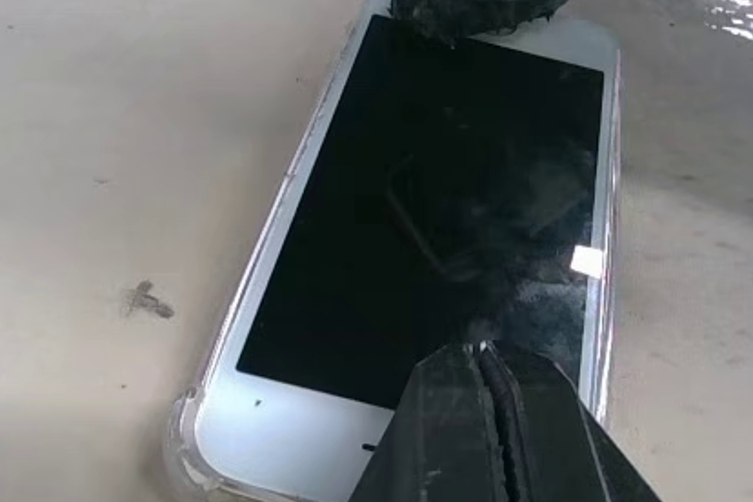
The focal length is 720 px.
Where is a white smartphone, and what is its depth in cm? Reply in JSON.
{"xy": [442, 213], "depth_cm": 12.0}
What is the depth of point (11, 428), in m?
0.10
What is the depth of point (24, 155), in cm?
12.1
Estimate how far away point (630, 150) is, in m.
0.15
